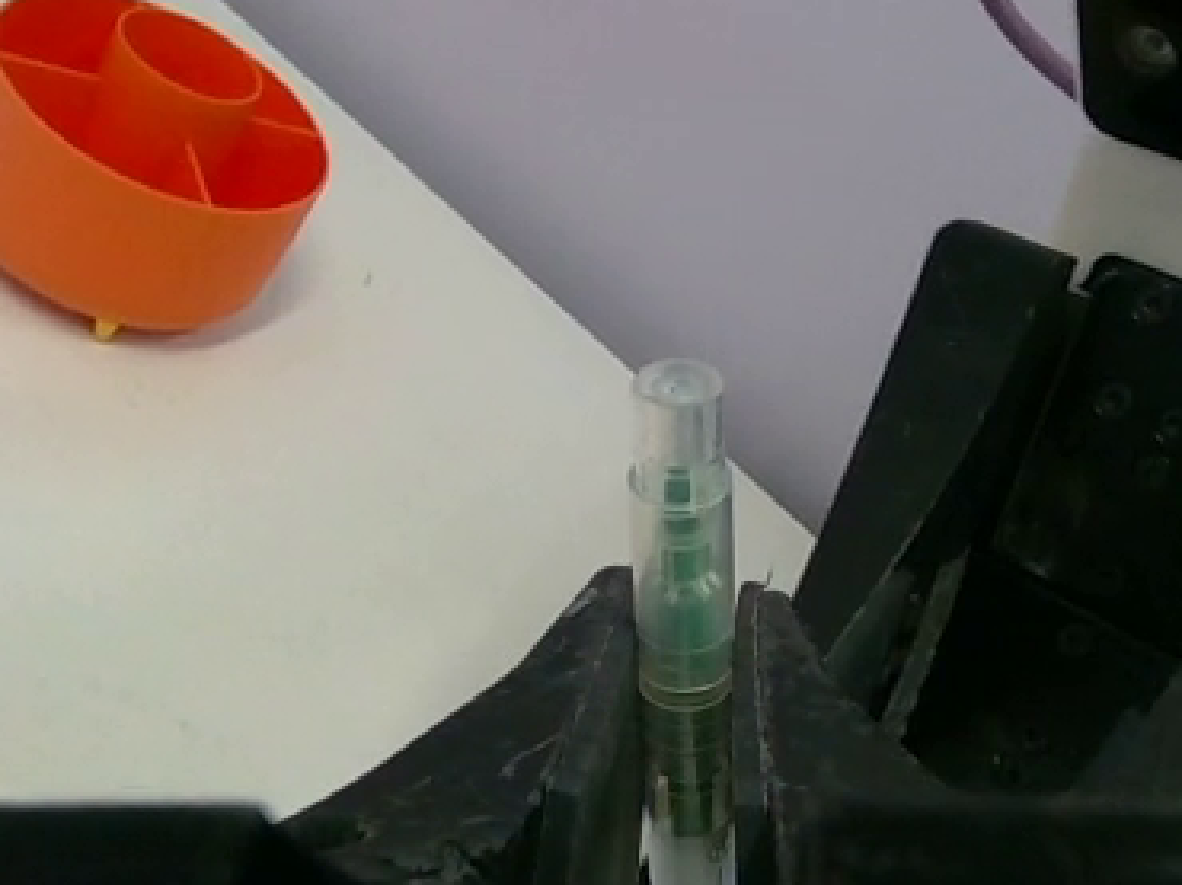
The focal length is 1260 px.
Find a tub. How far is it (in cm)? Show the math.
Position in the image: (138, 148)
Endpoints: (39, 298), (206, 26)
Apparent span = √((206 - 39)² + (298 - 26)²) = 319 px
True span ≈ 14.5 cm
Distance = focal length · true span / apparent span = 1260 · 14.5 / 319 = 57.3 cm
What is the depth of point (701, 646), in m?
0.121
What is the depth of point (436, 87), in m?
0.841
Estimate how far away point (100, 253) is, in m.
0.528
